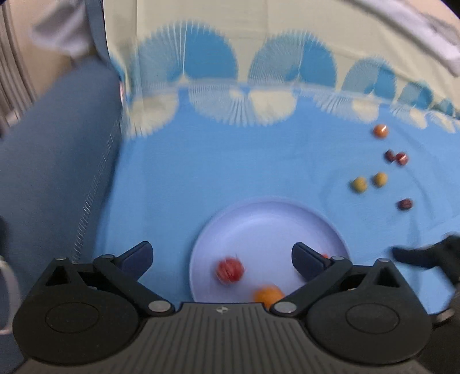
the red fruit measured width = 0.033 m
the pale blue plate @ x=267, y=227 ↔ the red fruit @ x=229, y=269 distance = 0.083 m
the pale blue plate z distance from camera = 0.277 m
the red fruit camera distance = 0.225 m
